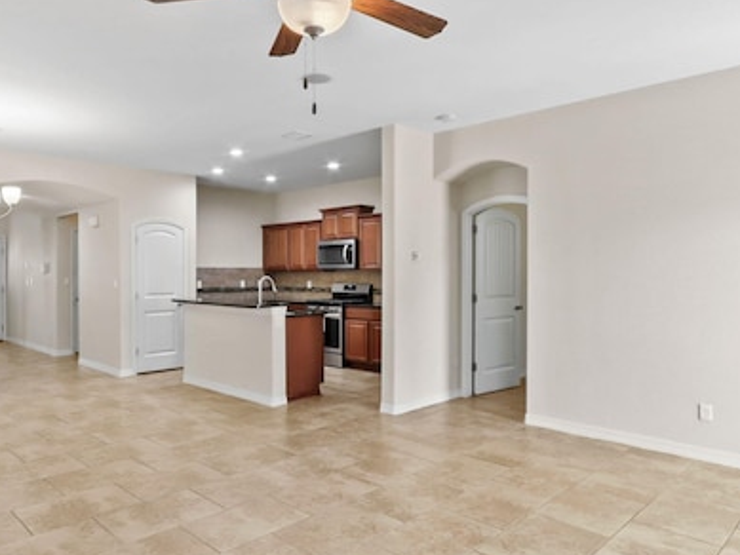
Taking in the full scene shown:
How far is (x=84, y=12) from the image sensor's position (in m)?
2.75

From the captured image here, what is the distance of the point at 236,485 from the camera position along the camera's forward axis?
3.49 metres

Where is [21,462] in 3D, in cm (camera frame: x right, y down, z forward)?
(-252, 134, 377)

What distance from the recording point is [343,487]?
11.6 feet

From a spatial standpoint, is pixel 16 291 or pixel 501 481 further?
pixel 16 291

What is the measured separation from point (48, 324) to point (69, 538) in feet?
23.7

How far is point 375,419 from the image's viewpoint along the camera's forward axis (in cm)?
518

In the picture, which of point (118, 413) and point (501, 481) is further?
point (118, 413)

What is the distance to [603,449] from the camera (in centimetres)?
447

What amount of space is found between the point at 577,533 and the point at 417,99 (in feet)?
10.5

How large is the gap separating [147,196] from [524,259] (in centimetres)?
488

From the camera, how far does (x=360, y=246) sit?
8235mm

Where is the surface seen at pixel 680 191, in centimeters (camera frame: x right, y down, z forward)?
(224, -64, 433)

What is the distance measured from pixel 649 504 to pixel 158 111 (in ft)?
14.8

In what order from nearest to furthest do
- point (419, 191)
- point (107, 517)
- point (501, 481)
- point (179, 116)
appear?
point (107, 517)
point (501, 481)
point (179, 116)
point (419, 191)

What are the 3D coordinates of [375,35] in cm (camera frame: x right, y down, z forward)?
(2, -140, 321)

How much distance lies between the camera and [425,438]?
4.62 meters

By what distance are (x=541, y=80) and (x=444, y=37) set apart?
3.89ft

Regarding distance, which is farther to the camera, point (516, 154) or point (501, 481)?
point (516, 154)

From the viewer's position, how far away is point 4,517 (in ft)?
9.57

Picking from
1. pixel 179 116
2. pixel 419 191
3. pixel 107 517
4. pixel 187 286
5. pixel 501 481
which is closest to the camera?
pixel 107 517

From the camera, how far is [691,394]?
4.33 m

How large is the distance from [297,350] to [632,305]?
3.14 metres
